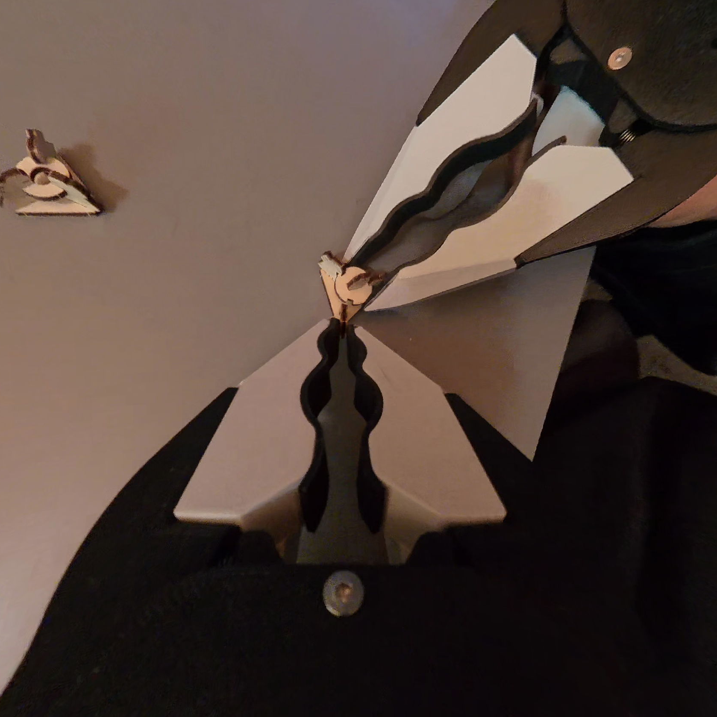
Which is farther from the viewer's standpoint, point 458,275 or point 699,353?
point 699,353

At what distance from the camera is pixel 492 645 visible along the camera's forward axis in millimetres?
46

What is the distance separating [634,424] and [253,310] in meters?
0.224

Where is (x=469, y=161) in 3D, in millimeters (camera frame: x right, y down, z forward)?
(44, -78, 138)

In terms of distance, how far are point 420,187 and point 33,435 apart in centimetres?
17.1

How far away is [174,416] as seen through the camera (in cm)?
13.6

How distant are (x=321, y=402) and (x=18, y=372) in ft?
0.385

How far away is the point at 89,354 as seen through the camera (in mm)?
131

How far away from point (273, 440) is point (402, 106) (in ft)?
0.679

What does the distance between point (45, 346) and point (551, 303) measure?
9.69 inches

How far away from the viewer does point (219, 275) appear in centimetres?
15.1

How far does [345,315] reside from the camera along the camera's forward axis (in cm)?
16.1

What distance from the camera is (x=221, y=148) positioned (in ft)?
0.529

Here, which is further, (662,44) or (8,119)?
(8,119)

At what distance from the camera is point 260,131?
6.65 inches

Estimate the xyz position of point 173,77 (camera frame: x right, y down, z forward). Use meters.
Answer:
(-0.087, -0.132, 0.160)

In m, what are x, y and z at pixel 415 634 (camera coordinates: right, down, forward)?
(0.008, 0.037, 0.046)

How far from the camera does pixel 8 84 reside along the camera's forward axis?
138 millimetres

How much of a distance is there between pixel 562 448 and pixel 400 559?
4.69 inches

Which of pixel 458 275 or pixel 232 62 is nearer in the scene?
pixel 458 275

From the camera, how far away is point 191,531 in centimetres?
6.1

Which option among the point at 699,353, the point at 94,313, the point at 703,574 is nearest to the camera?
the point at 94,313

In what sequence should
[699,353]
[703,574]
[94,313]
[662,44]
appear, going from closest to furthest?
[662,44] → [94,313] → [703,574] → [699,353]
